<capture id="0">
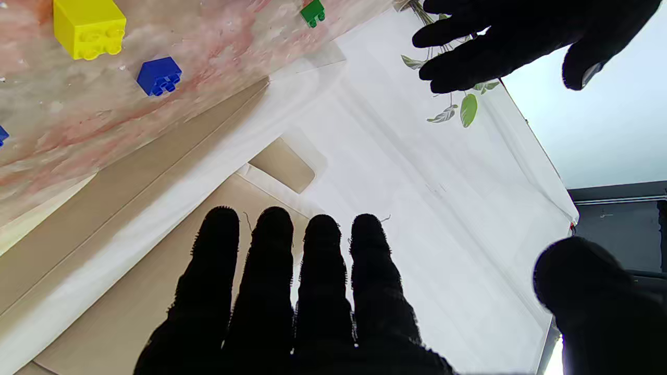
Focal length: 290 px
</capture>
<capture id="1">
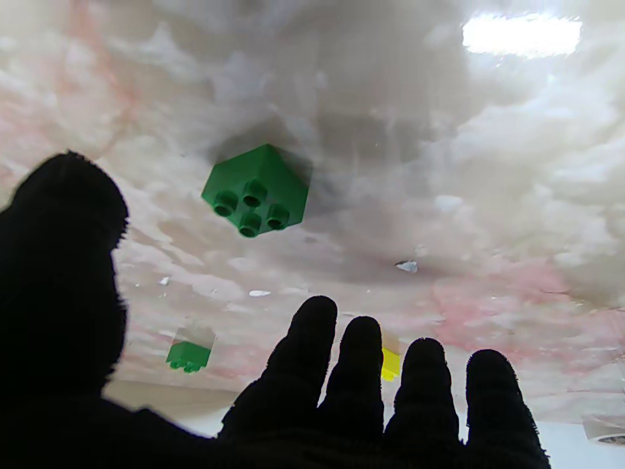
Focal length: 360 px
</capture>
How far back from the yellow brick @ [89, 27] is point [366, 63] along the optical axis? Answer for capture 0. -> Estimated 0.614 m.
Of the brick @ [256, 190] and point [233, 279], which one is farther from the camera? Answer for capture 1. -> Point [233, 279] is farther.
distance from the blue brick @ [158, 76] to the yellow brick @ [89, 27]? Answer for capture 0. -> Estimated: 0.120 m.
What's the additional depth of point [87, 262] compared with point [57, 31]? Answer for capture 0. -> Looks like 0.241 m.
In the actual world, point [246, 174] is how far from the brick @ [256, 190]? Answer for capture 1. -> Straight line: 0.008 m.
